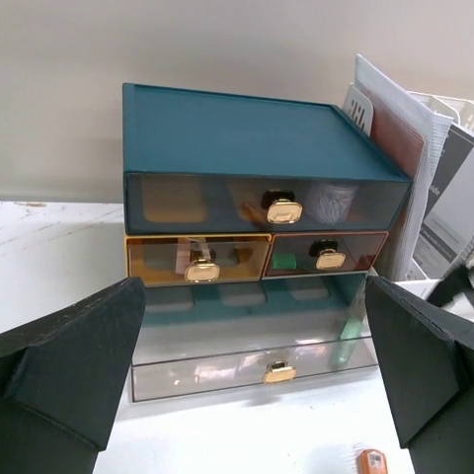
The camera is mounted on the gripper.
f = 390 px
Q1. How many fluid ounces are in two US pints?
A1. 32 fluid ounces

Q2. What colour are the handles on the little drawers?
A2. Gold

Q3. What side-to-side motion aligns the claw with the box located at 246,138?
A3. left by 0.018 m

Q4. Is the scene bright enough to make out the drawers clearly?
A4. Yes, the scene is brightly lit and the drawers are easy to make out.

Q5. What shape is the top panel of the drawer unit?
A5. Flat and rectangular

